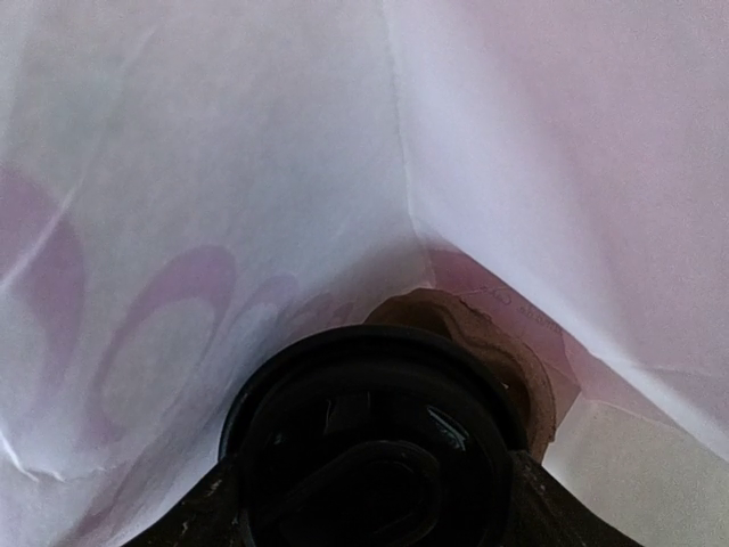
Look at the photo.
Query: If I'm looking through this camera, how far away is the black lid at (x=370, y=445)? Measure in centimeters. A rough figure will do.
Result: about 8 cm
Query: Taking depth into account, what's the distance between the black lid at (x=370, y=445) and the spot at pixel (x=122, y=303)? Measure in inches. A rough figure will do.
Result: about 3 in
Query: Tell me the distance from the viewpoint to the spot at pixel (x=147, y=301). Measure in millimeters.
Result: about 87 mm
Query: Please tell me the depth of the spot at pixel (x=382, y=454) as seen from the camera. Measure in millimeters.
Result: about 82 mm
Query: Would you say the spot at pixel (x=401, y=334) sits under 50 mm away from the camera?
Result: no
